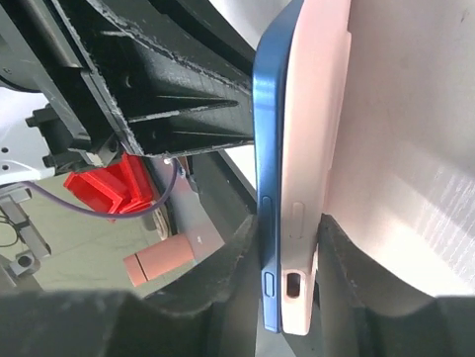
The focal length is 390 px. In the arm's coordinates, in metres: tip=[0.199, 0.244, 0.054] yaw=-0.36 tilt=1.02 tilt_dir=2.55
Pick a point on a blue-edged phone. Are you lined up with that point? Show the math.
Blue-edged phone: at (270, 133)
Going straight down, the gripper lands at: (380, 181)
Offset right in the image ~ 0.006 m (measured parallel to the ground, though from here the point appears left of the landing spot)
Offset up in the image ~ 0.048 m
Image right, in the arm's axes = (cos(yaw), sin(yaw)) = (cos(-0.36), sin(-0.36)) = (0.936, -0.352)
Image up, in the arm's axes = (-sin(yaw), cos(yaw)) = (0.352, 0.936)
Move = offset right * image right + offset up * image up = 0.006 * (0.936, -0.352) + 0.048 * (0.352, 0.936) = (0.023, 0.043) m
Target = tip + move = (0.199, 0.244) + (0.023, 0.043) = (0.222, 0.287) m
Distance to move = sqrt(0.023**2 + 0.043**2) = 0.049 m
Lined up (within 0.02 m)? 0.049 >= 0.02, so no
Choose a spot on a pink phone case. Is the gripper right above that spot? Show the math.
Pink phone case: at (317, 83)
Going straight down, the gripper lands at: (380, 181)
Offset right in the image ~ 0.014 m (measured parallel to the ground, though from here the point appears left of the landing spot)
Offset up in the image ~ 0.064 m
Image right, in the arm's axes = (cos(yaw), sin(yaw)) = (cos(-0.36), sin(-0.36)) = (0.936, -0.352)
Image up, in the arm's axes = (-sin(yaw), cos(yaw)) = (0.352, 0.936)
Move = offset right * image right + offset up * image up = 0.014 * (0.936, -0.352) + 0.064 * (0.352, 0.936) = (0.036, 0.055) m
Target = tip + move = (0.199, 0.244) + (0.036, 0.055) = (0.235, 0.299) m
Distance to move = sqrt(0.036**2 + 0.055**2) = 0.066 m
Lined up (within 0.02 m)? 0.066 >= 0.02, so no
